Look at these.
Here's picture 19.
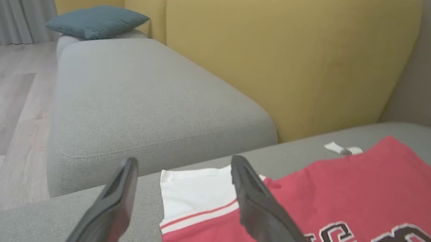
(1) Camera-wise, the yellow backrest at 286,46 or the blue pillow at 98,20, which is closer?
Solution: The yellow backrest.
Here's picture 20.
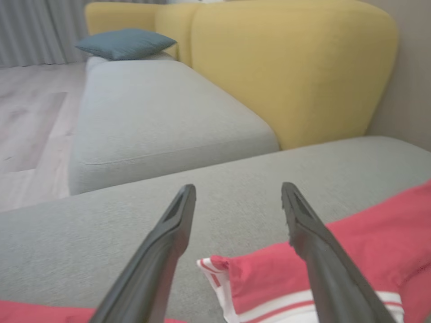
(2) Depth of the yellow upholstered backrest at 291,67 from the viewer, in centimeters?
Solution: 60.8 centimeters.
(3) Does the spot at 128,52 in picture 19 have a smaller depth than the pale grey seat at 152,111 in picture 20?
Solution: No.
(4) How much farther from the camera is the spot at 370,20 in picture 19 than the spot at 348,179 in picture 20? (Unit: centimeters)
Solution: 17.7 centimeters.
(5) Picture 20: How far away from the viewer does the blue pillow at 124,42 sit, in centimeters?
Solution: 141.6 centimeters.
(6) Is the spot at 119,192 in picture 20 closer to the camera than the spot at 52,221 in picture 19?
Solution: No.
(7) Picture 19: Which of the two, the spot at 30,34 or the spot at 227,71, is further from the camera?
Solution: The spot at 30,34.
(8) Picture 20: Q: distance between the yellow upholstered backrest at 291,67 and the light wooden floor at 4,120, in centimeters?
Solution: 179.3 centimeters.
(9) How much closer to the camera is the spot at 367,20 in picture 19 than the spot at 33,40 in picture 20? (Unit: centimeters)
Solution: 224.3 centimeters.
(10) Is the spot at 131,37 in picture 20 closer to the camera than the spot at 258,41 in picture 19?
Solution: No.
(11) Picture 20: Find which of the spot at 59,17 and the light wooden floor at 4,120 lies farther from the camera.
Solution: The spot at 59,17.
